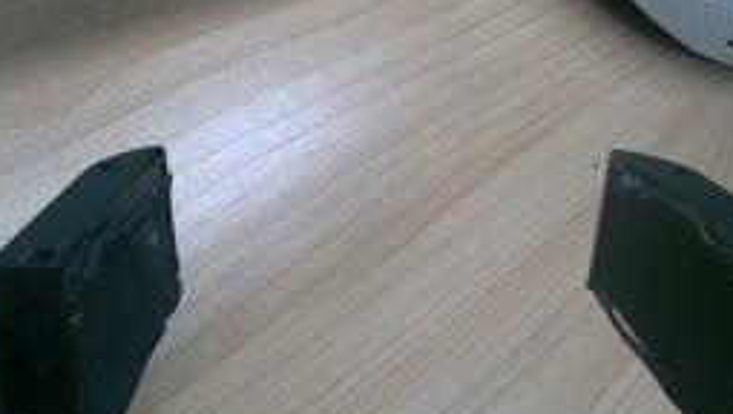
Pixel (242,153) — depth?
15 centimeters
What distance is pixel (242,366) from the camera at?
13 centimeters
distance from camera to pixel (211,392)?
13 centimeters
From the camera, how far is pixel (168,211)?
10 centimeters
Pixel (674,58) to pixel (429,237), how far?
16 centimeters
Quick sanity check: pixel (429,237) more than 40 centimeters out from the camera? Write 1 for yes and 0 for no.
0
